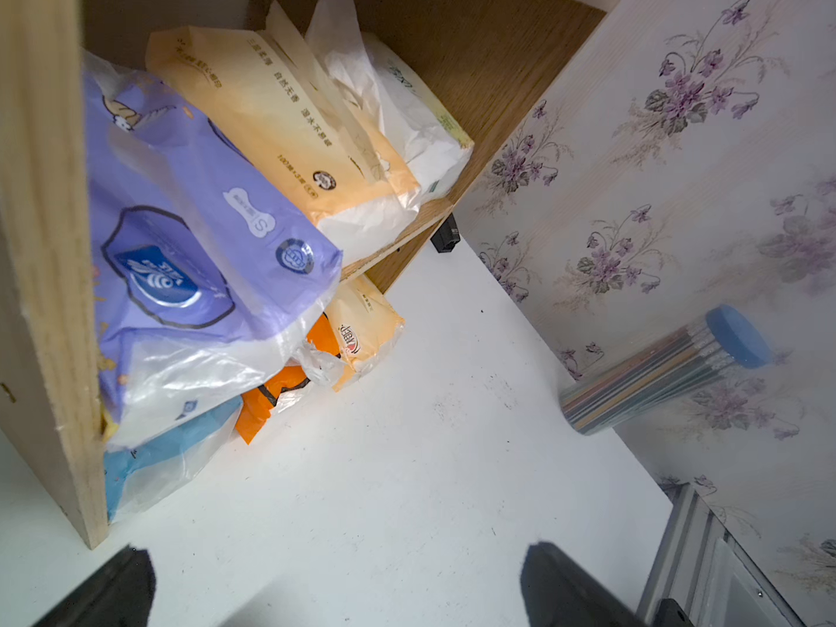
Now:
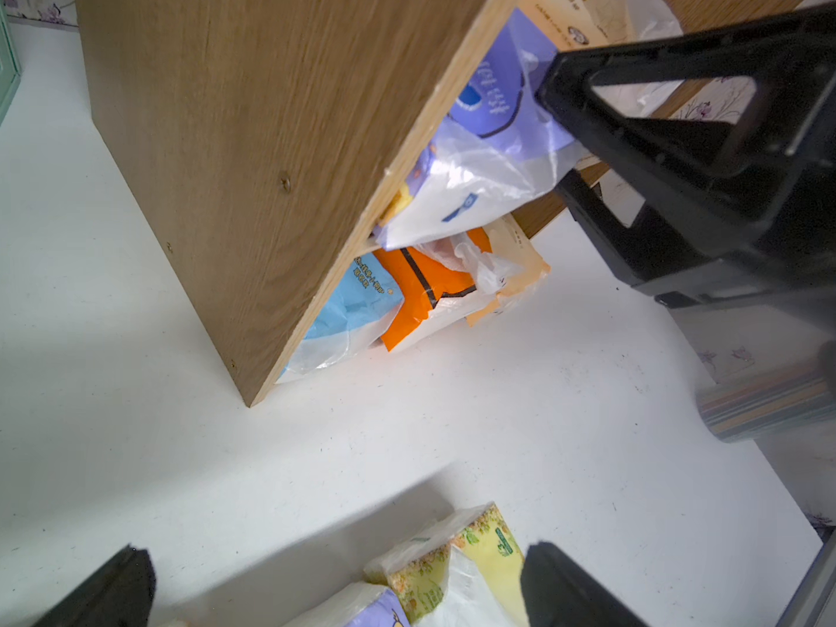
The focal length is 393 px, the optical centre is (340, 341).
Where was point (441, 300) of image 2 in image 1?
[281, 396]
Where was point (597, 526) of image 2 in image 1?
[479, 557]
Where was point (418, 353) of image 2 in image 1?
[288, 430]
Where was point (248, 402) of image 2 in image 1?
[89, 544]
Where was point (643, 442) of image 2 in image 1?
[515, 457]
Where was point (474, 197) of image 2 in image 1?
[193, 402]
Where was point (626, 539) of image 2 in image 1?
[506, 561]
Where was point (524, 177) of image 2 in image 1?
[249, 366]
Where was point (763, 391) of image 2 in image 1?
[605, 389]
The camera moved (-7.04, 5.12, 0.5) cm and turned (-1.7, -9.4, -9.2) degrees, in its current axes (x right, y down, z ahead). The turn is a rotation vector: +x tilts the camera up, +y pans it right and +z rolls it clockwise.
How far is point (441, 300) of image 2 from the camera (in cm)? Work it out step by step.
In image 1: (281, 396)
Lens distortion: small
With the camera's turn undone = (281, 396) rotated by (1.7, 9.4, 9.2) degrees = (339, 379)
Shift in x = 339 - 441 = -102 px
Pixels from centre = 339 - 340 = -1 px
Depth = (focal length · move right - pixels from centre · move ahead) / shift = (393 · (-7.04) - (-1) · 0.5) / (-102) = (-2766.72 - (-0.5)) / (-102) = -2766.22 / (-102) = 27.1 cm
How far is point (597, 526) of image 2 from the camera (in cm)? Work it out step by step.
In image 1: (479, 557)
Lens distortion: small, but non-square pixels can throw off triangulation
Depth ≈ 35.6 cm
